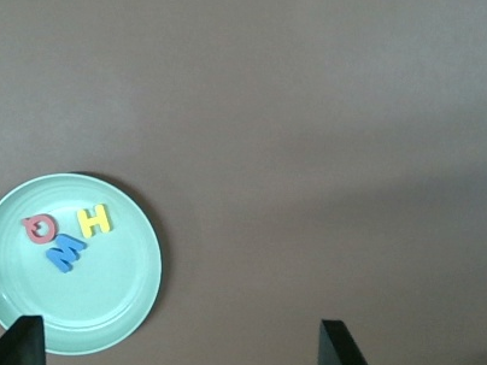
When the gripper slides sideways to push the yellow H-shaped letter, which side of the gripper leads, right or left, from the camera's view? left
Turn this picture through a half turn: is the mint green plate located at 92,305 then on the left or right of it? right
